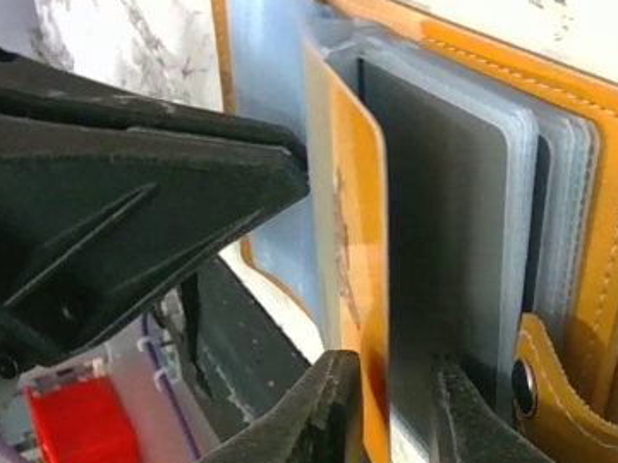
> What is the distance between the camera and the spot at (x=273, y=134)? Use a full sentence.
The spot at (x=273, y=134) has a depth from the camera of 19.3 centimeters.
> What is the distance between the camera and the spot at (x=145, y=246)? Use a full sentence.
The spot at (x=145, y=246) has a depth from the camera of 19.6 centimeters.
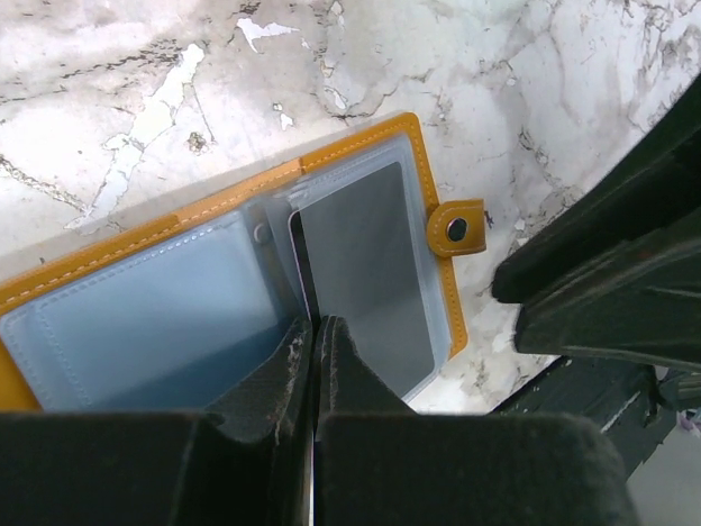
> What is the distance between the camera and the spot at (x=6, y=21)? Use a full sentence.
The spot at (x=6, y=21) has a depth from the camera of 10.7 centimeters.
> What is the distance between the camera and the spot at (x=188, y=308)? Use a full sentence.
The spot at (x=188, y=308) has a depth from the camera of 12.9 centimeters.
